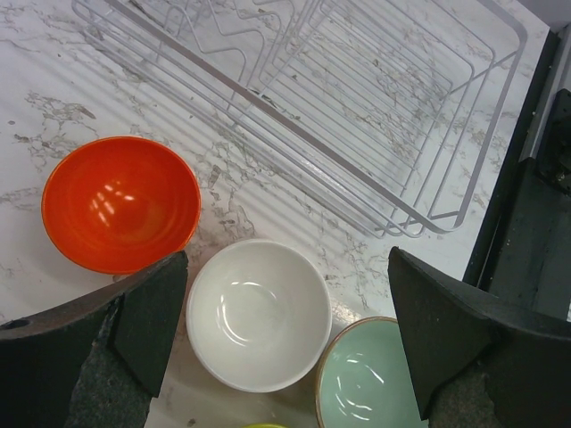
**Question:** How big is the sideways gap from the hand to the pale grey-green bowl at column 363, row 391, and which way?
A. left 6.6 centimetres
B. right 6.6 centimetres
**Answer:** B

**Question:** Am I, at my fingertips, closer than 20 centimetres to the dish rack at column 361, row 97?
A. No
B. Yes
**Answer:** A

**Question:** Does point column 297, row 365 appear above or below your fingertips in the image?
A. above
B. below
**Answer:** B

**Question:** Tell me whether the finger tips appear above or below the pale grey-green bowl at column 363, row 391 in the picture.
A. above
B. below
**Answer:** A

